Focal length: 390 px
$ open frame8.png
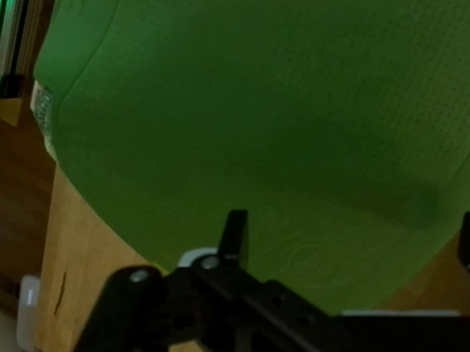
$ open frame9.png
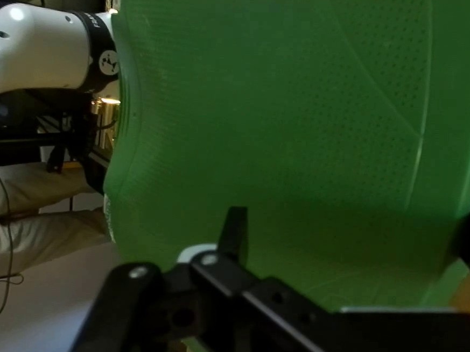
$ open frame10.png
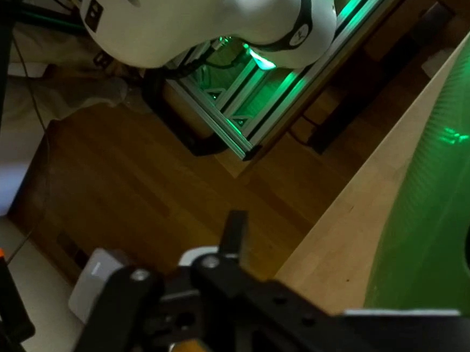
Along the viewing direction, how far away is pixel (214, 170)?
178.3 cm
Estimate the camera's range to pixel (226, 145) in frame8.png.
18.1 cm
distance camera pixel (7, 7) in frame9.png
57.5 cm
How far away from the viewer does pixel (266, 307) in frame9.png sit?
8.8 cm
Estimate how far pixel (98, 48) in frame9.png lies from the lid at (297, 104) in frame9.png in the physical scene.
52.4 cm
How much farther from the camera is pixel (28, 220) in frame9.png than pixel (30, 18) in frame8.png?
86.8 cm
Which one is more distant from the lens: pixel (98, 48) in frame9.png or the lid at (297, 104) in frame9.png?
pixel (98, 48) in frame9.png
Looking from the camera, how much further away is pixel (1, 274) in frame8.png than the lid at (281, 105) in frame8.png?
198.2 cm
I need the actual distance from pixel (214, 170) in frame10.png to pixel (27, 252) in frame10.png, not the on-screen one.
127.6 cm
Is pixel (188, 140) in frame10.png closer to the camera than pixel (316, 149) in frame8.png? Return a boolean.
false
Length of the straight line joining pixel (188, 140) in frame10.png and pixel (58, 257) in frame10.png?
182.9 cm
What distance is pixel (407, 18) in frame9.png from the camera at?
13.6 cm
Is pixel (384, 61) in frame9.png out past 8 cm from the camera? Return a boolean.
true
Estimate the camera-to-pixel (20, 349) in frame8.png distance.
201.6 cm
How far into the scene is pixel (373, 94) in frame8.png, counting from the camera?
15.6 cm
